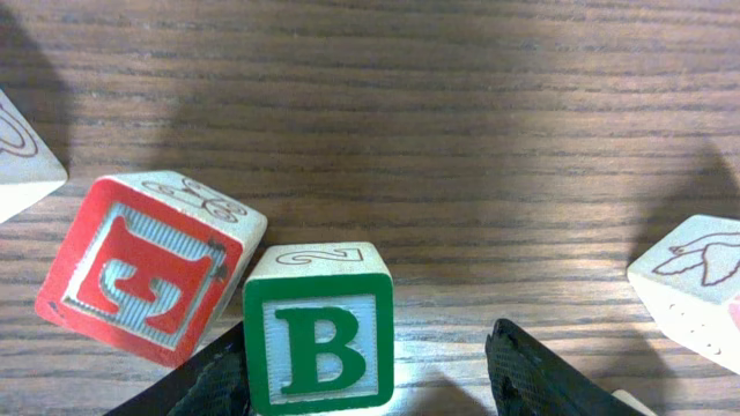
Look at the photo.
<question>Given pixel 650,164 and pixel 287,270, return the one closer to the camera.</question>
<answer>pixel 287,270</answer>
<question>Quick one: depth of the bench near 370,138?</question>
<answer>10.1 cm</answer>
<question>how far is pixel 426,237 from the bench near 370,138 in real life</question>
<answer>3.2 cm</answer>
